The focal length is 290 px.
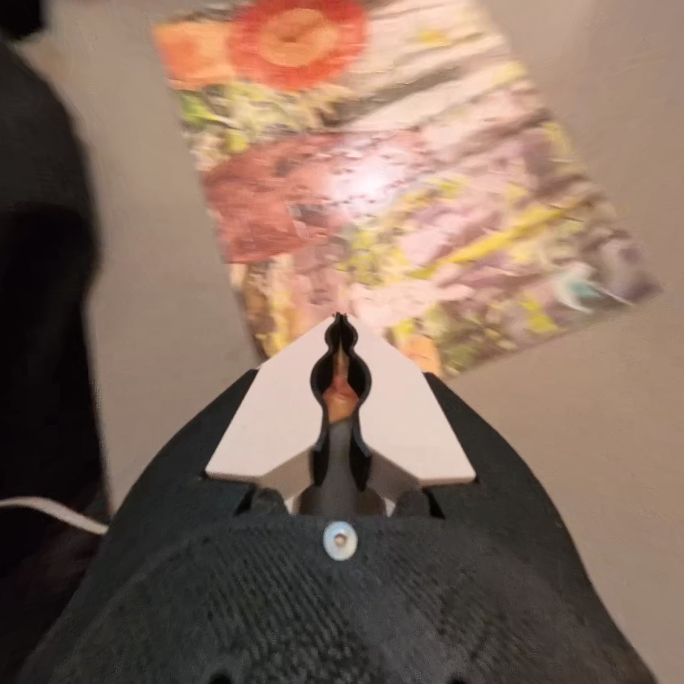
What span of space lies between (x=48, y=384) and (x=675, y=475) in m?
0.317

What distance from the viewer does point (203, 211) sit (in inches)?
6.81

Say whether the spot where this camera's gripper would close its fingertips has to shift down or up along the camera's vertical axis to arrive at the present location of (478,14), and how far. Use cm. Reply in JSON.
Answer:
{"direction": "up", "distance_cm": 21.4}

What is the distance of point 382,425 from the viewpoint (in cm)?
7.6

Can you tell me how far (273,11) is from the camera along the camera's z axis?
205mm

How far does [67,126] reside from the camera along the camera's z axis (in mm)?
170

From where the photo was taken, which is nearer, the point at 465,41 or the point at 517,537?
the point at 517,537

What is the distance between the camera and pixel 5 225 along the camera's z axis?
0.425 feet

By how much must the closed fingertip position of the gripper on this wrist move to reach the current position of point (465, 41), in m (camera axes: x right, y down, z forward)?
(0.084, -0.190, 0.042)

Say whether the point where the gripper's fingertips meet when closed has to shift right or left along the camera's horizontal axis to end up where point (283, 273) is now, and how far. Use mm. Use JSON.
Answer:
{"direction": "left", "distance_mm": 33}

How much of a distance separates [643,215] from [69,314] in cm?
32.8

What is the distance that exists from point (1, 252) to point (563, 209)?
28.8cm

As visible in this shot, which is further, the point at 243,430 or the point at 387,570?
the point at 243,430

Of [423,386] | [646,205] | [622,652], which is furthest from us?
[646,205]

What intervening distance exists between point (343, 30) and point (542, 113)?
146mm

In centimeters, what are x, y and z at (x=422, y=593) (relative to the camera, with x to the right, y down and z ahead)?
(1.2, 3.8, 4.4)

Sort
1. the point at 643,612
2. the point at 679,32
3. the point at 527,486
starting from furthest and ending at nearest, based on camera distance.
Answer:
the point at 679,32 > the point at 643,612 > the point at 527,486

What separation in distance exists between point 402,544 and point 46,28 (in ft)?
1.261

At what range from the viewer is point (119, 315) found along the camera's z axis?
6.31 inches

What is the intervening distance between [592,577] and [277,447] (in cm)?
16.6

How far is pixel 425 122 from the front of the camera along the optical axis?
0.599ft

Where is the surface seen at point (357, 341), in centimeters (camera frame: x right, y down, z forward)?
(0.6, 0.0, 11.1)

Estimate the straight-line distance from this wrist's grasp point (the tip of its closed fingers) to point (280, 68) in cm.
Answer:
18.1

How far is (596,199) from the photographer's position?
16.9 centimetres

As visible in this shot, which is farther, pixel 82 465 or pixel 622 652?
pixel 82 465

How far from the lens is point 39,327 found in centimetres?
14.5

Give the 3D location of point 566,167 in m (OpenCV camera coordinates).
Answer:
(0.136, -0.105, 0.174)
